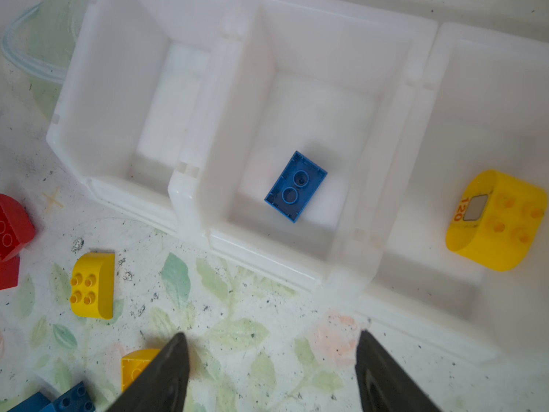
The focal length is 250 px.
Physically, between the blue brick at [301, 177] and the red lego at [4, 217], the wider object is the red lego.
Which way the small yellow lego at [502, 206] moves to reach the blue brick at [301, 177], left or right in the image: left.
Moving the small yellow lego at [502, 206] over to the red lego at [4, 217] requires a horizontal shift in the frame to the left.
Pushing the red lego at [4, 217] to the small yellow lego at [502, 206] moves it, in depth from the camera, closer
